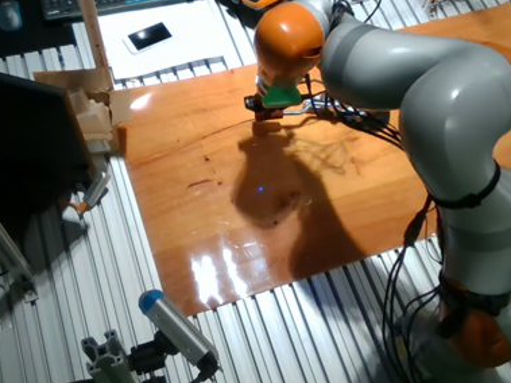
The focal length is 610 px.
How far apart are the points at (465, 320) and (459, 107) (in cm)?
35.3
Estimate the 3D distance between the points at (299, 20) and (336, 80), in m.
0.161
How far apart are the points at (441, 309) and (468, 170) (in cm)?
27.3
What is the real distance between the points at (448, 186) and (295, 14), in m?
0.428
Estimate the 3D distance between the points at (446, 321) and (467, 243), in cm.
14.2
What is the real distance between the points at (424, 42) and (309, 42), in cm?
22.7
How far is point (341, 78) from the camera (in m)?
0.964
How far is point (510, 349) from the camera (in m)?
0.951
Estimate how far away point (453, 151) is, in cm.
80.3
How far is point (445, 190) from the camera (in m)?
0.861
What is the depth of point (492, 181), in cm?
84.7
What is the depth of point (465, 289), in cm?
93.8
